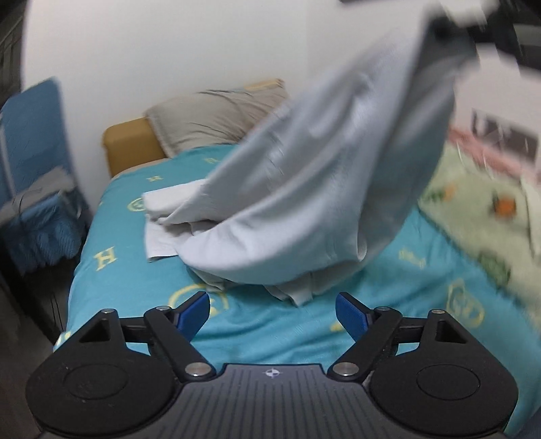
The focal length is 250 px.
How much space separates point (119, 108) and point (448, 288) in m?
1.281

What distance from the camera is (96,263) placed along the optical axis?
1.235 feet

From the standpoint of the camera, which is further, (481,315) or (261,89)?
(261,89)

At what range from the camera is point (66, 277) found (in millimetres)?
815

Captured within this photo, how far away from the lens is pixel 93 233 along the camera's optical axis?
0.478 m

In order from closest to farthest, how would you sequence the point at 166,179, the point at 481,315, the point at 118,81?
the point at 481,315
the point at 166,179
the point at 118,81

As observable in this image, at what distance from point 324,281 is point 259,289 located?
0.084 metres

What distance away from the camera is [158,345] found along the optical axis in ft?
0.237

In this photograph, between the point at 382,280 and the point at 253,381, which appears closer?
the point at 253,381

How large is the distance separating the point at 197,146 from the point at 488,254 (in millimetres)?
945

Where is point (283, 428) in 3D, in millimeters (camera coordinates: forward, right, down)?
(41, 2, 40)

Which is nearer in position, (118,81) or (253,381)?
(253,381)

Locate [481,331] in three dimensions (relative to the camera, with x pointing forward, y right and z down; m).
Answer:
(0.221, 0.261, 0.121)

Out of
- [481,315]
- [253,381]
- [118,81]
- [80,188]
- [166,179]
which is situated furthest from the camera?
[80,188]

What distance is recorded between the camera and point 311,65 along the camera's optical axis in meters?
1.164

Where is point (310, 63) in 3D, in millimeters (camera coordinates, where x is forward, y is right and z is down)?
(1171, 198, -972)

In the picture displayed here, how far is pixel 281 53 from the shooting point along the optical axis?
3.573ft

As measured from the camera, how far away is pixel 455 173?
1.437ft

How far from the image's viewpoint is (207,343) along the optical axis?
0.814 ft

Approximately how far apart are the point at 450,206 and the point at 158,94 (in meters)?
1.174

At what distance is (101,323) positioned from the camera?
0.258 ft

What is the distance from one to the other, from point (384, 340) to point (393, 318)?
0.019m

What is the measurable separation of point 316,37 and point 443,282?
135.8cm
